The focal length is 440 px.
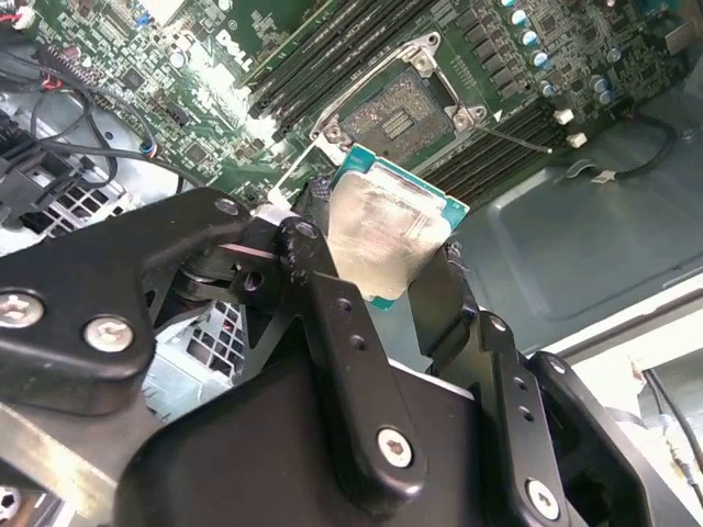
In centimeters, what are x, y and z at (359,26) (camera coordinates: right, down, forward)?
(0.6, -13.9, 25.7)

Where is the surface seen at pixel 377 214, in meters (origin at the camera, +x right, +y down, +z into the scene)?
(0.009, -0.015, 0.142)

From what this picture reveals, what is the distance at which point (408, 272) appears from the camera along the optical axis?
0.15m

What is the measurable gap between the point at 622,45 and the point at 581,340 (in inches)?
7.40

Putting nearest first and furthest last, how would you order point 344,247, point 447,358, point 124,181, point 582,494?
point 582,494
point 447,358
point 344,247
point 124,181

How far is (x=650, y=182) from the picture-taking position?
0.24 m

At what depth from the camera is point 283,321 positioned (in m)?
0.10

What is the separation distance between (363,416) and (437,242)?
0.09 metres

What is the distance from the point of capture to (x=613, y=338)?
7.76 inches

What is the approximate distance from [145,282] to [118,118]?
0.913 feet

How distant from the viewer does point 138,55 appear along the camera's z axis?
0.27 metres

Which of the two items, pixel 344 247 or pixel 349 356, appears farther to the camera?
pixel 344 247

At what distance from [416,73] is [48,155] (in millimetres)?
228

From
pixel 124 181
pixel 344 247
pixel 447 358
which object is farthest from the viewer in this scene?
pixel 124 181

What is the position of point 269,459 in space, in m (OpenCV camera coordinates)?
(-0.011, 0.027, 0.059)

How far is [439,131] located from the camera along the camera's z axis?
0.29 meters

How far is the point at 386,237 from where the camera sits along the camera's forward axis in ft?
0.48

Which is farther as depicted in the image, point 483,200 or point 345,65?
point 483,200

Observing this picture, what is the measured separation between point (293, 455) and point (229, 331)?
12.50 inches

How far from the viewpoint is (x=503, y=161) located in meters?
0.30

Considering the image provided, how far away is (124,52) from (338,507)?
299 millimetres

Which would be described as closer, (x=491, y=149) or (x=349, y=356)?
(x=349, y=356)

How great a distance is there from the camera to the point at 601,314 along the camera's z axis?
0.659 ft
